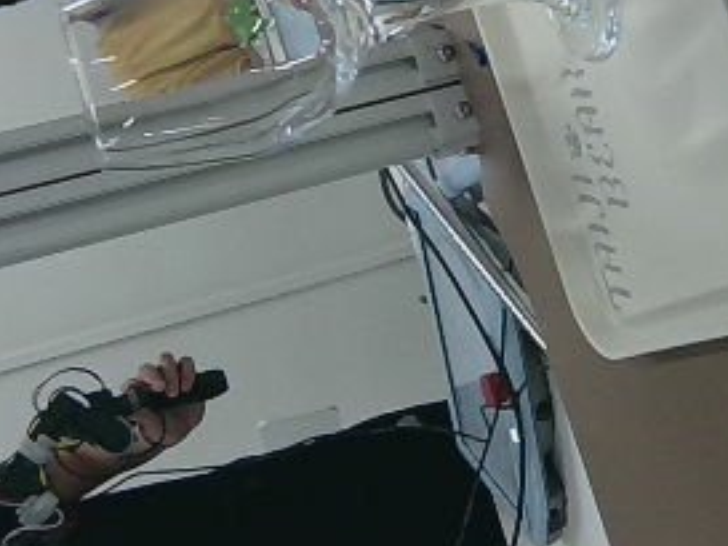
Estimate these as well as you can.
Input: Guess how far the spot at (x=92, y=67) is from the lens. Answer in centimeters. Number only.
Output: 42.5
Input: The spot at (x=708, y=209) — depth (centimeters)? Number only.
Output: 42.9
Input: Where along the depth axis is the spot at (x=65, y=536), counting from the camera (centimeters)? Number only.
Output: 123.1
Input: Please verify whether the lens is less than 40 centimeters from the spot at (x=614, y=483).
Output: Nope.
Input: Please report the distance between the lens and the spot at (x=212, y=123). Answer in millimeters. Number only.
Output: 435
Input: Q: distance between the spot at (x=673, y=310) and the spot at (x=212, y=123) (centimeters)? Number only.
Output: 19.2
